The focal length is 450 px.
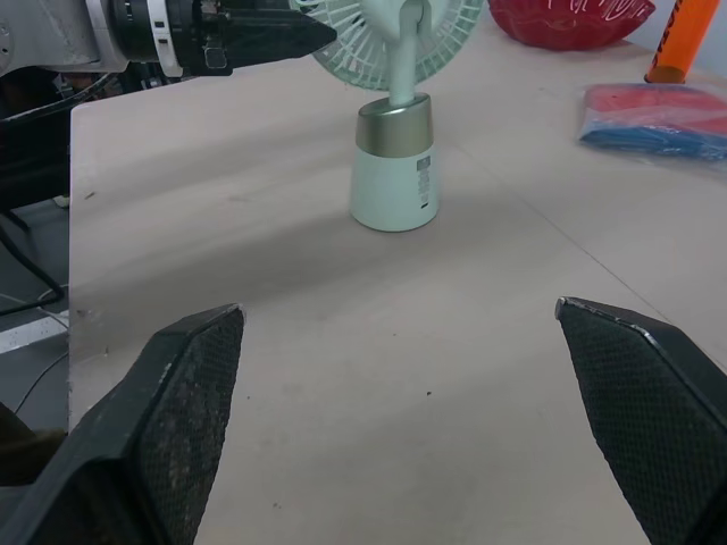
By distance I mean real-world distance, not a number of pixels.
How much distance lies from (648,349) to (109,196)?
1.555 feet

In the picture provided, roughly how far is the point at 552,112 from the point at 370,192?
28.0 cm

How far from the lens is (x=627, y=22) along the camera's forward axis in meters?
0.590

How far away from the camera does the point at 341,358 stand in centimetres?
28.8

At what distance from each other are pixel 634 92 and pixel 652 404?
513 millimetres

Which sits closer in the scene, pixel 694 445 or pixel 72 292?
pixel 694 445

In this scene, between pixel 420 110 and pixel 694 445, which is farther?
pixel 420 110

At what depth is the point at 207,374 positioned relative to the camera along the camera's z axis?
0.255 ft

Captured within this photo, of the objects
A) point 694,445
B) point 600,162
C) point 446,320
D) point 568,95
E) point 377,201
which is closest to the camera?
point 694,445

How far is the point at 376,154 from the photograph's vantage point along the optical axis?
0.339 meters

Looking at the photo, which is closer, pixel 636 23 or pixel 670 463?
pixel 670 463

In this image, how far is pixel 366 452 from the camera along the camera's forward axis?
9.61 inches

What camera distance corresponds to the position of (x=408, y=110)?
319 millimetres

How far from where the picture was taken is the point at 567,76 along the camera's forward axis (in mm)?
568

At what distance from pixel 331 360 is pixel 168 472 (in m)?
0.226

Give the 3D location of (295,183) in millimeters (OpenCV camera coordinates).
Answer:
(-65, -87, 429)

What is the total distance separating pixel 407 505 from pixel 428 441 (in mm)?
36

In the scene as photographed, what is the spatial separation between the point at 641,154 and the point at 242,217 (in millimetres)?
389

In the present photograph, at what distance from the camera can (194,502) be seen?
7.1 centimetres

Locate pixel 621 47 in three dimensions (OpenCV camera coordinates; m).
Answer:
(0.366, -0.321, 0.625)

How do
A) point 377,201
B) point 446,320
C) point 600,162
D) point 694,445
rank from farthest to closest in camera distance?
point 600,162
point 377,201
point 446,320
point 694,445

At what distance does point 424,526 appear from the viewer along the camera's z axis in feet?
0.709

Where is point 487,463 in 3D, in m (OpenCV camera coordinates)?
(0.066, 0.100, 0.234)
